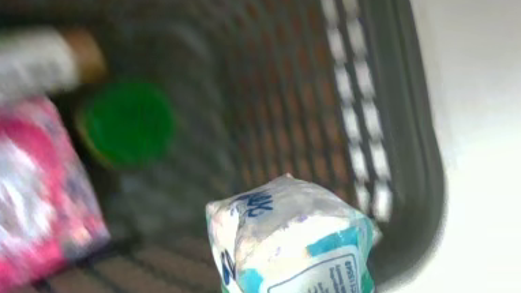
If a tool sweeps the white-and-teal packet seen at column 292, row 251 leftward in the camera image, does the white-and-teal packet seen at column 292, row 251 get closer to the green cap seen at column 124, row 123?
yes
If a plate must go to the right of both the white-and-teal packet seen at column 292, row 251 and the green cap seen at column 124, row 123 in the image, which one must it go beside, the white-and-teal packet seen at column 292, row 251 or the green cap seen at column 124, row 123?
the white-and-teal packet
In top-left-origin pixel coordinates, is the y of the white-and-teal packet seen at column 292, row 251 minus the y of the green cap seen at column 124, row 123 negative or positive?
positive
